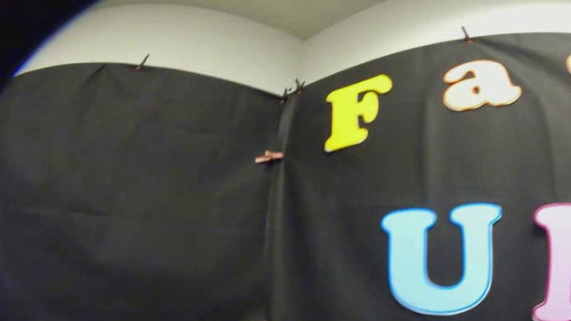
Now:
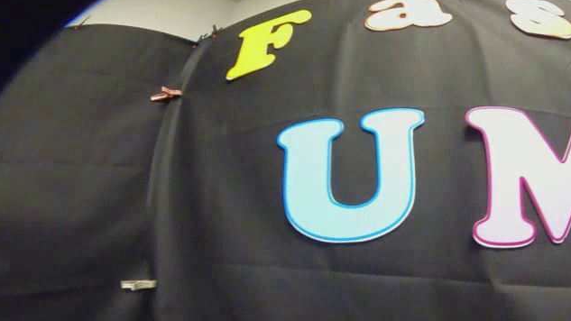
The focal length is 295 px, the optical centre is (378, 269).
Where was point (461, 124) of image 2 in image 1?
[530, 221]
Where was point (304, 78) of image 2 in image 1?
[398, 162]
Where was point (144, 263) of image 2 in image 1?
[261, 308]
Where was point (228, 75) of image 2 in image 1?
[326, 146]
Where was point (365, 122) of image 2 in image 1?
[454, 215]
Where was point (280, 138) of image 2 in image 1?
[384, 222]
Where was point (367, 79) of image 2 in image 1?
[452, 168]
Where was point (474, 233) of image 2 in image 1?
[533, 314]
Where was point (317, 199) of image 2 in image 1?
[415, 279]
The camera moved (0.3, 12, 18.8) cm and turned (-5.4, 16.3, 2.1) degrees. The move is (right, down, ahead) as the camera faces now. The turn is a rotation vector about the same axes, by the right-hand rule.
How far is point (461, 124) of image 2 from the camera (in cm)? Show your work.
Same point in image 1: (530, 221)
Lens distortion: too large to triangulate
Estimated depth ~ 51.1 cm
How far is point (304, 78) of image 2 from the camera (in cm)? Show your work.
Same point in image 1: (398, 162)
Lens distortion: too large to triangulate
Estimated depth ~ 59.1 cm
